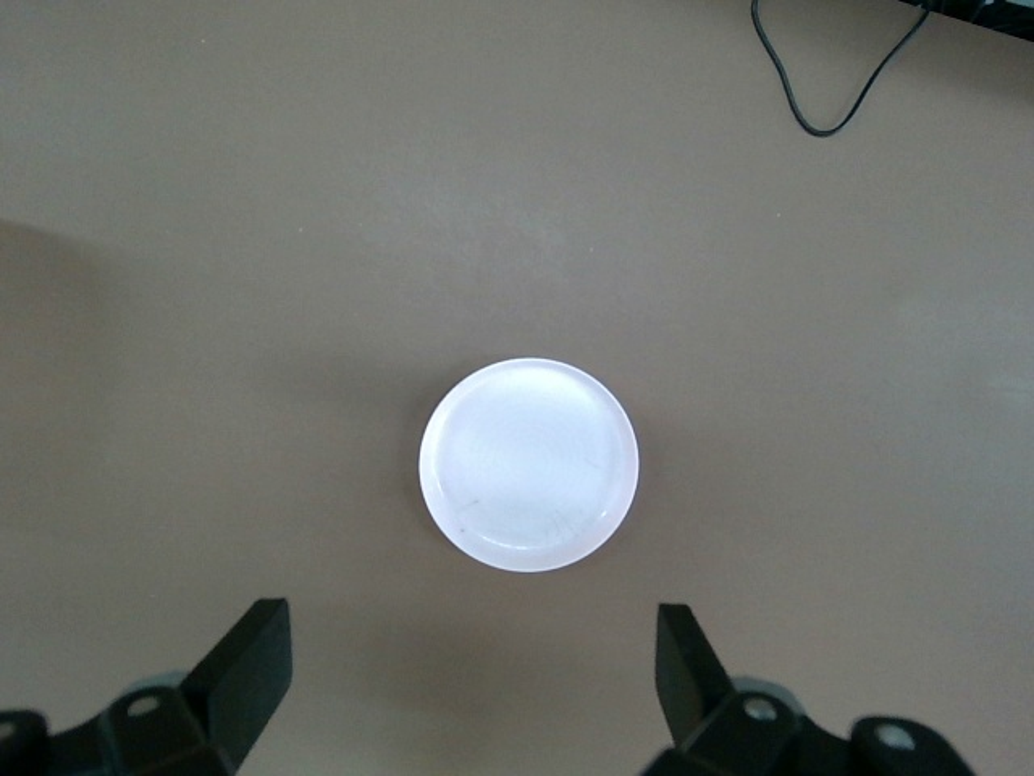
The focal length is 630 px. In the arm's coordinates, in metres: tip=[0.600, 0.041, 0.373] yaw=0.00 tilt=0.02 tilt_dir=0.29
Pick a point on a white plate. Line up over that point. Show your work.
White plate: at (529, 453)
Going straight down, the gripper lands at: (494, 413)
Offset right in the image ≈ 0.029 m
Offset up in the image ≈ -0.036 m
Image right, in the arm's axes = (cos(yaw), sin(yaw)) = (cos(0.00), sin(0.00)) = (1.000, 0.000)
Image up, in the arm's axes = (-sin(yaw), cos(yaw)) = (0.000, 1.000)
Move = offset right · image right + offset up · image up = 0.029 · (1.000, 0.000) + (-0.036) · (0.000, 1.000) = (0.029, -0.036) m
New position = tip + move = (0.600, 0.041) + (0.029, -0.036) = (0.629, 0.005) m
Distance to move = √(0.029² + (-0.036)²) = 0.046 m
Already lined up (within 0.02 m)? 0.046 ≥ 0.02, so no
